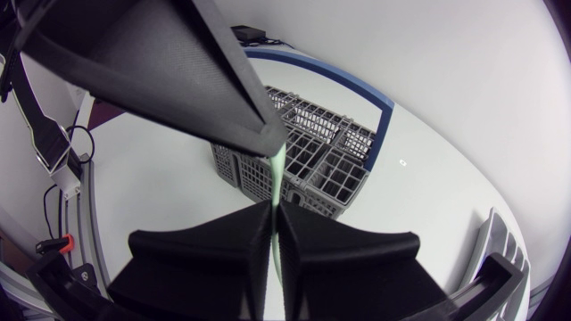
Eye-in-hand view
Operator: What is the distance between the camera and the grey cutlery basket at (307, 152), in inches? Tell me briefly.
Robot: Looking through the camera, the grey cutlery basket at (307, 152) is about 9.5 in away.
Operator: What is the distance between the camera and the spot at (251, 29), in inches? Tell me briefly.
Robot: Looking through the camera, the spot at (251, 29) is about 37.6 in away.
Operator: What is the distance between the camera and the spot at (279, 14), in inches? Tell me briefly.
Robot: Looking through the camera, the spot at (279, 14) is about 33.6 in away.
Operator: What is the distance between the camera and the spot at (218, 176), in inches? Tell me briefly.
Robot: Looking through the camera, the spot at (218, 176) is about 14.1 in away.
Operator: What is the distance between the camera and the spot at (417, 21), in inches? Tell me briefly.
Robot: Looking through the camera, the spot at (417, 21) is about 16.2 in away.
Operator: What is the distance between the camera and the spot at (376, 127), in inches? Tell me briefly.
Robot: Looking through the camera, the spot at (376, 127) is about 19.5 in away.
